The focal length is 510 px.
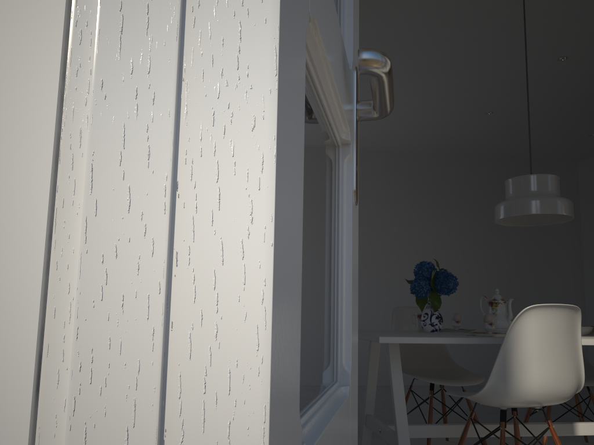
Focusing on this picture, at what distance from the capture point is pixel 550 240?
19.5ft

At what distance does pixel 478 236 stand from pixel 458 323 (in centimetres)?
327

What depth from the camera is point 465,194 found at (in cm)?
586

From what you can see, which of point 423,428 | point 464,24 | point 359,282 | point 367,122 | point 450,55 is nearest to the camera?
point 423,428

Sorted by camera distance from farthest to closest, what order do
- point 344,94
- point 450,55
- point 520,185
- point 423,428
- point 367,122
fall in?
point 367,122, point 450,55, point 520,185, point 423,428, point 344,94

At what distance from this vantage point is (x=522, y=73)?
3880mm

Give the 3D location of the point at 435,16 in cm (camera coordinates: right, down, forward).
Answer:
(85, -139, 316)

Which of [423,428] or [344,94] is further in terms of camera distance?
[423,428]

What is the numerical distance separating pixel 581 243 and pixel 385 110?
6130mm

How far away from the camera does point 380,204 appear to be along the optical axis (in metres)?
5.70

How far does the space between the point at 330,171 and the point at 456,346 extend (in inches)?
209

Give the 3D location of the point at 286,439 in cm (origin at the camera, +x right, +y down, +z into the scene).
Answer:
(-1, 12, 32)

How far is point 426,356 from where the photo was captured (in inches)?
123

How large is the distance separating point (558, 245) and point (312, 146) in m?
3.07

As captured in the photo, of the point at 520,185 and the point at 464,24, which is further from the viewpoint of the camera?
the point at 464,24

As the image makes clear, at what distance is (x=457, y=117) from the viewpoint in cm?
478

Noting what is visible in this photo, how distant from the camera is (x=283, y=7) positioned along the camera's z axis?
32 cm

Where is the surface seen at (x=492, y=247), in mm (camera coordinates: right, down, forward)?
(2217, 51, 5822)

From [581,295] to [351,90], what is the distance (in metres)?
6.13

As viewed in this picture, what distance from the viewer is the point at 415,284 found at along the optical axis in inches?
99.6

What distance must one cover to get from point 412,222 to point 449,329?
3.09 metres

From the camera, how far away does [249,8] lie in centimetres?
18

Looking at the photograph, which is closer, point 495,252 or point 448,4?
point 448,4
